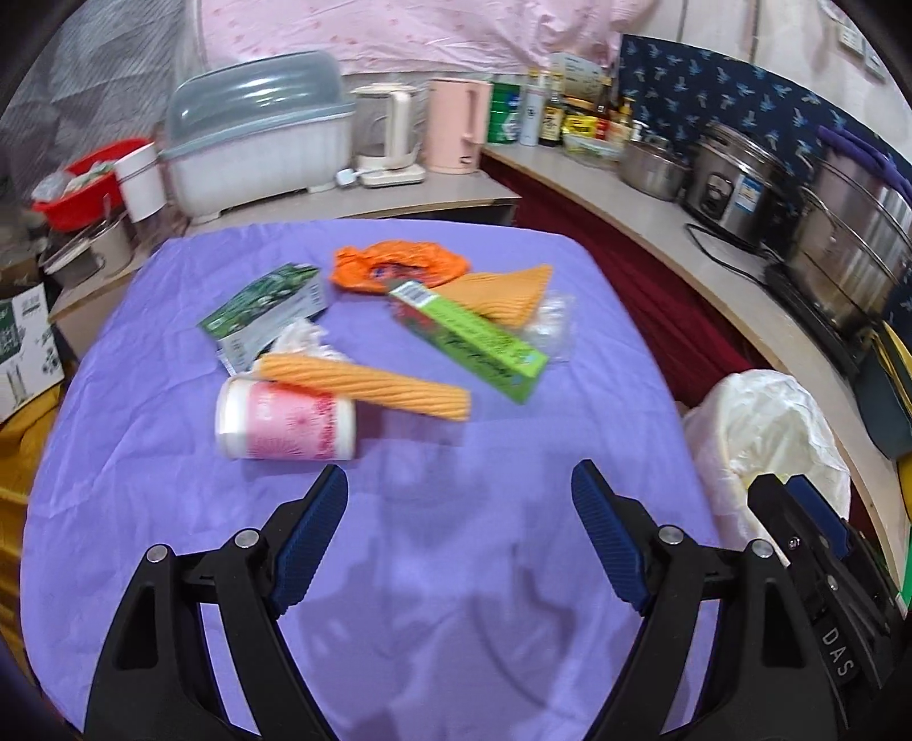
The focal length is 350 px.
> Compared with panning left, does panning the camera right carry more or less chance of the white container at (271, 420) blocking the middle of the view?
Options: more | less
less
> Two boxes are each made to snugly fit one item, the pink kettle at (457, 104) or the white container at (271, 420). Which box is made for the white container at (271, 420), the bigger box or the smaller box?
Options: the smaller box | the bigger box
the smaller box
